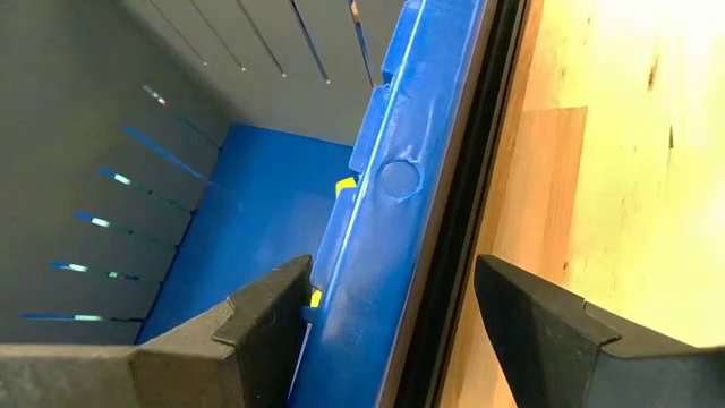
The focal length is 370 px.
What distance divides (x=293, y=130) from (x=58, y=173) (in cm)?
17.2

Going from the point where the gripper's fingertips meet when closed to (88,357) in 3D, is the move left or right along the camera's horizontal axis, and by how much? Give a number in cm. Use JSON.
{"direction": "left", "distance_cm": 3.6}

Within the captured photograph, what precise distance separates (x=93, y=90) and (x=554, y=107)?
0.304m

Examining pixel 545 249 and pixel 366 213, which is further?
pixel 545 249

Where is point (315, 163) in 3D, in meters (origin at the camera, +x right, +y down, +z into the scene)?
(-0.044, -0.039, 0.324)

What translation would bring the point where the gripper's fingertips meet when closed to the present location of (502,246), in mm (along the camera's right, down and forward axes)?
(79, 6, 129)

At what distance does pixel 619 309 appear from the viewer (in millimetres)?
191

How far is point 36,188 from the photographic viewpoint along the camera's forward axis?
21.2 cm

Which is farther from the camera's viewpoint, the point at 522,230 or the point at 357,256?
the point at 522,230

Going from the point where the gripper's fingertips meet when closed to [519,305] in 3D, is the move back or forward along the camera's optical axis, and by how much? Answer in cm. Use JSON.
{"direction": "back", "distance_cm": 2.8}

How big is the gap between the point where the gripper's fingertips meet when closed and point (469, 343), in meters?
0.144

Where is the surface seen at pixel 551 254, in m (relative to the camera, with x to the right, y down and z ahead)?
(0.112, 0.028, 0.220)

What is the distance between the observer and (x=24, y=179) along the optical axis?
0.209 meters

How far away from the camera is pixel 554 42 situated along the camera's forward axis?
0.275 m

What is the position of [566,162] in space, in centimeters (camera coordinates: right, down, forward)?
(13.1, -2.9, 23.6)

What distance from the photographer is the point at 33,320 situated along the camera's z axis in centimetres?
22.8

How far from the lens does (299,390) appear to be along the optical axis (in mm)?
71

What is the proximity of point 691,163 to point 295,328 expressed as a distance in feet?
0.764

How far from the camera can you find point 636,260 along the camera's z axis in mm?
195

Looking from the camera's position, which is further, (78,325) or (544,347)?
(78,325)

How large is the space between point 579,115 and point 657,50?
5.9 centimetres

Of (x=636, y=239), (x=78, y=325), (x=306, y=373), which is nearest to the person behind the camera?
(x=306, y=373)

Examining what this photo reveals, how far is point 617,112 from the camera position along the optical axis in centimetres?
23.0

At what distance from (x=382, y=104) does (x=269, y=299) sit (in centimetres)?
5.0

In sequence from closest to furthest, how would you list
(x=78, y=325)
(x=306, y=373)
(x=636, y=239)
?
(x=306, y=373), (x=636, y=239), (x=78, y=325)

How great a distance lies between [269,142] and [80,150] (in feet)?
0.476

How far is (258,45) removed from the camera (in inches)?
9.07
